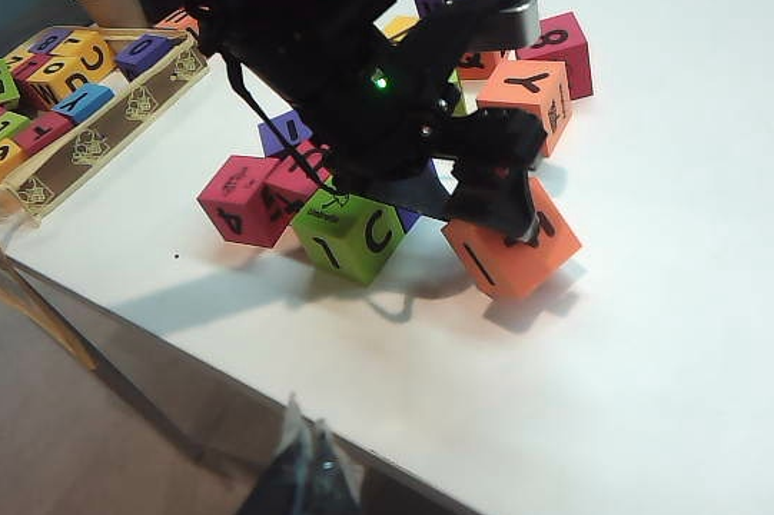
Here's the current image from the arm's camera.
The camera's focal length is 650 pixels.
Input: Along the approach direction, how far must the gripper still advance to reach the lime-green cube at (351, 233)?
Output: Approximately 11.1 inches
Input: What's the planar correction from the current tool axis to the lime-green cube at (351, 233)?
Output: 0.4 inches to the left and 6.4 inches down
